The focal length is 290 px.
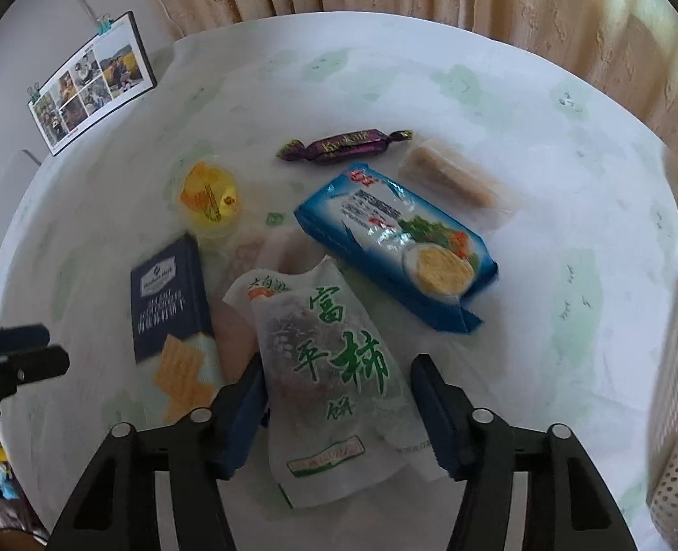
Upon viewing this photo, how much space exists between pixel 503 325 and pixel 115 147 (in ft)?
1.31

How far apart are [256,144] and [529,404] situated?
0.754 feet

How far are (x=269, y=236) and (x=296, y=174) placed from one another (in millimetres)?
47

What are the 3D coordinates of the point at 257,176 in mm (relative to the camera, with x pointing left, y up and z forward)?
(52, 64, 172)

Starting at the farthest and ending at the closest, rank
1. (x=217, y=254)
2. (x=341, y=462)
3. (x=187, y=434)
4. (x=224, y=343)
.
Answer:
1. (x=217, y=254)
2. (x=224, y=343)
3. (x=341, y=462)
4. (x=187, y=434)

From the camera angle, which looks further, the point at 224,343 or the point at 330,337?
the point at 224,343

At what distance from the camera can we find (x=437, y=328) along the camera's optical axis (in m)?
0.12

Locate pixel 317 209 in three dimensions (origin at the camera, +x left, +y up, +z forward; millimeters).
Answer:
(10, 30, 129)

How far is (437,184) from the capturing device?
0.15m

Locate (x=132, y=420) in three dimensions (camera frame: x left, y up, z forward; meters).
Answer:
(0.123, -0.086, 0.122)

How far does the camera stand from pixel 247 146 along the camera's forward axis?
185 millimetres

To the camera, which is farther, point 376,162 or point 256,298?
point 376,162

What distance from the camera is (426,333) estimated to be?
0.12 m

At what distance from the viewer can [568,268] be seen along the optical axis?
125mm

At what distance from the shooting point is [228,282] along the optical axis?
142 mm

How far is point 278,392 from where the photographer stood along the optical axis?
101 millimetres

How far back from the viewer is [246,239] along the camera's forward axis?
15.2cm

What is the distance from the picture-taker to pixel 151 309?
0.419 feet

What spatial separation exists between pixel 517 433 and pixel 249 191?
18.1cm

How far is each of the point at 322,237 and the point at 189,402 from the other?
0.10 m

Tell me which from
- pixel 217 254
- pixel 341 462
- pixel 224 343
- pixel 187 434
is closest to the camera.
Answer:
pixel 187 434

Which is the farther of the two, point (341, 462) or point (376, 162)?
point (376, 162)

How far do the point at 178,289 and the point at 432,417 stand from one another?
125 mm
